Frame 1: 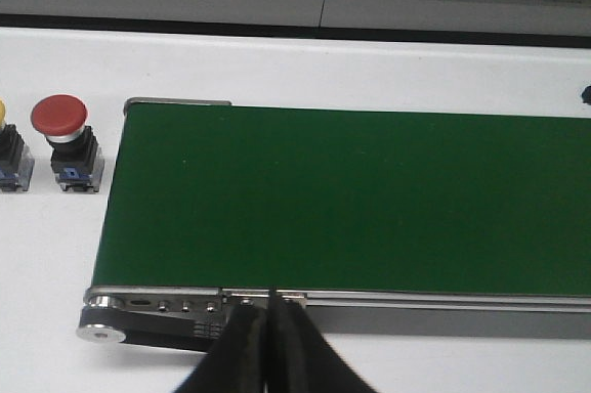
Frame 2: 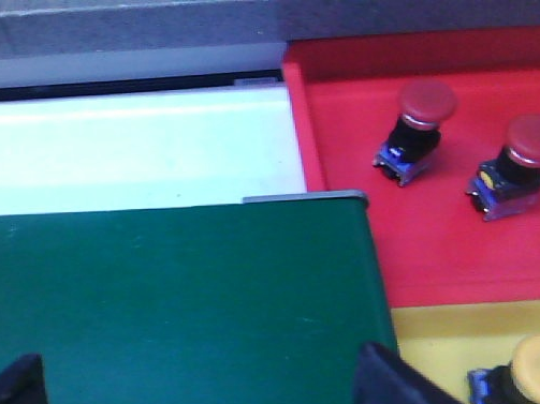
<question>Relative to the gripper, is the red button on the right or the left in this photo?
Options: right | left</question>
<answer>right</answer>
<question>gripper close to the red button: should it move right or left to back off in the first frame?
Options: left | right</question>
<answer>right</answer>
